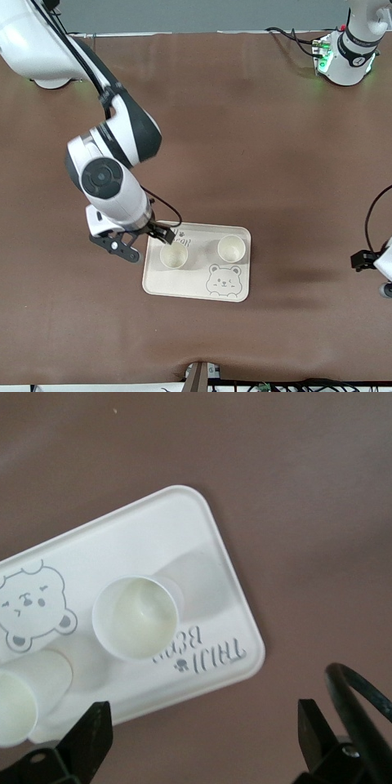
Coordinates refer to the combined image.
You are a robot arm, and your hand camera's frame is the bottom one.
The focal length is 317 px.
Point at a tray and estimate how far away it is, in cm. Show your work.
Pixel: (206, 555)
Edge pixels: (73, 530), (146, 713)
Apparent span = √((146 - 73)² + (713 - 530)²) = 197 px
Physical span ≈ 22.4 cm
Depth = focal length × physical span / apparent span = 317 × 22.4 / 197 = 36.0 cm
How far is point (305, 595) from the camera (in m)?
0.344
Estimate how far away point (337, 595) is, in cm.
34.1
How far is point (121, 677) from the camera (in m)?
0.369
